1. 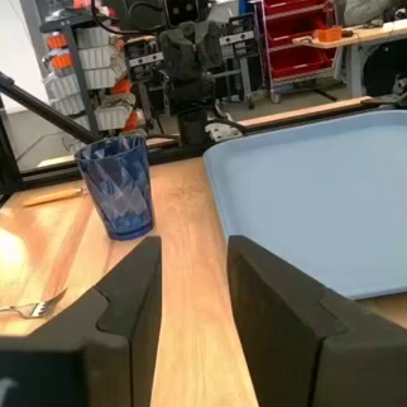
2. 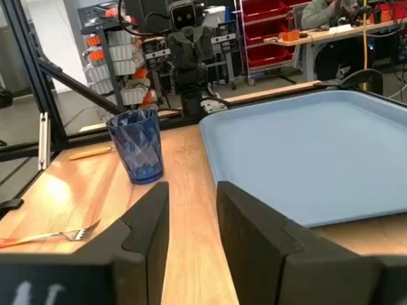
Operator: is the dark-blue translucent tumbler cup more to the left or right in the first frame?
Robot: left
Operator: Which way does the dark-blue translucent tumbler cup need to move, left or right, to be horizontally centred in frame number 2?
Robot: right
